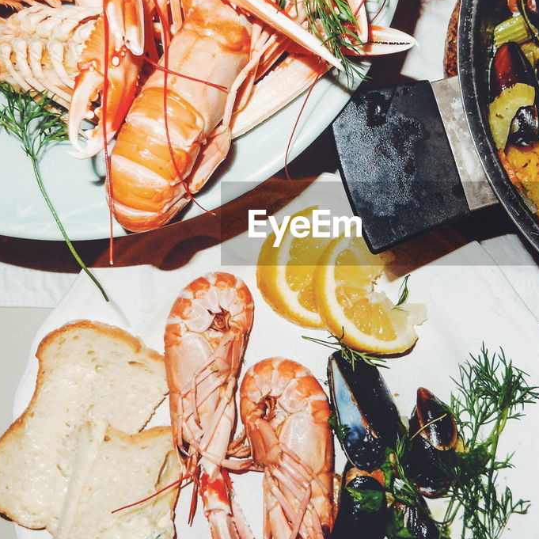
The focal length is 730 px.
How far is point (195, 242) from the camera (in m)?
0.36
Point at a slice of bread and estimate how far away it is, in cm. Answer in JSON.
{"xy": [62, 414], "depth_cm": 35.8}
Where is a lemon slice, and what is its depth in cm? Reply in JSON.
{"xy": [290, 274], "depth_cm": 35.0}
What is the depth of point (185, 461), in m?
0.35
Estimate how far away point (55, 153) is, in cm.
29.5
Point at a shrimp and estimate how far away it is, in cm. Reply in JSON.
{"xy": [180, 117], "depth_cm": 28.0}
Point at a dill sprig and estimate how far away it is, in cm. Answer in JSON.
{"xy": [33, 141], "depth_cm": 29.6}
